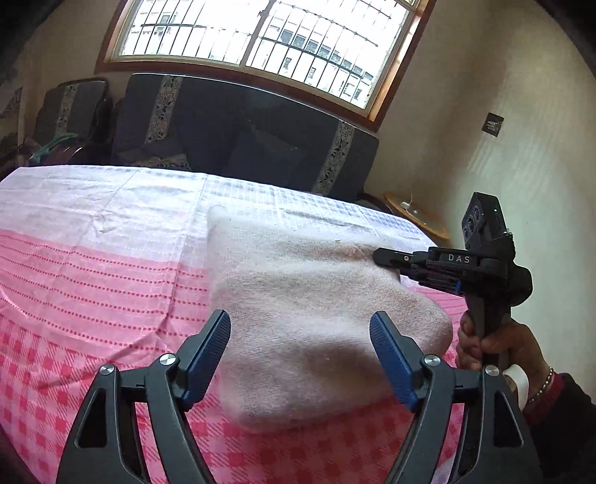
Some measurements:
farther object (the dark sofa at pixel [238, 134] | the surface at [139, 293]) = the dark sofa at pixel [238, 134]
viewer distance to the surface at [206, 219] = 33 cm
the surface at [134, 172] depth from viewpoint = 36 cm
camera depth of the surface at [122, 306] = 17 cm
